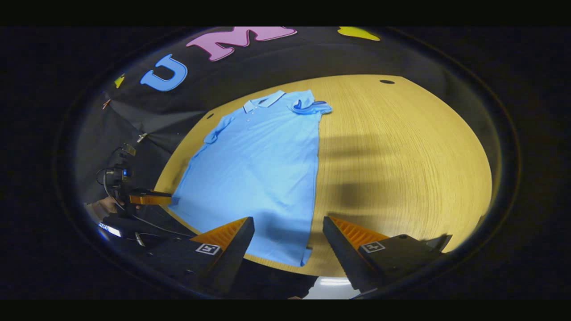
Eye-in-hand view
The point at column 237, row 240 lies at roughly 9.9 centimetres from the camera.
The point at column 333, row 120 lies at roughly 28.1 centimetres from the camera.
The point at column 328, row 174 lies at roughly 20.4 centimetres from the camera.
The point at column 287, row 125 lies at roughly 32.3 centimetres from the camera.
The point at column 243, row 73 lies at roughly 54.1 centimetres from the camera.
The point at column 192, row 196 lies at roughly 29.4 centimetres from the camera.
